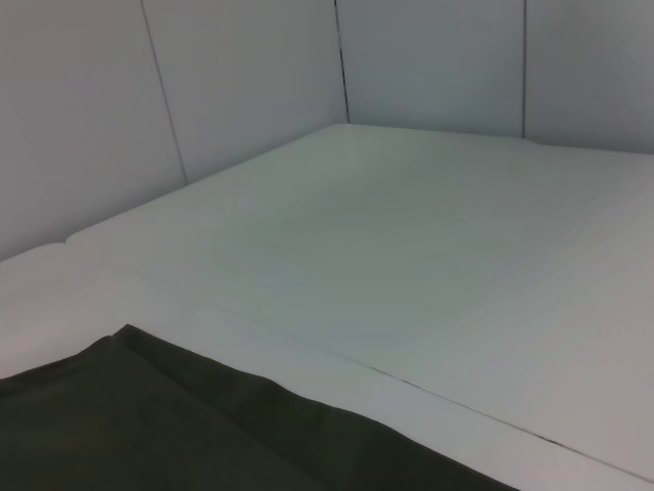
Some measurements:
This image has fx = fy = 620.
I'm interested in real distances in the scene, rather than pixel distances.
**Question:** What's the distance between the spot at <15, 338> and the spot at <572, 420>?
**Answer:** 20.1 inches

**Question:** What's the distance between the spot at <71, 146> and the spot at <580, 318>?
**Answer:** 26.8 inches

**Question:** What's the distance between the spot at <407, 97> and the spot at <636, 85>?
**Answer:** 14.9 inches

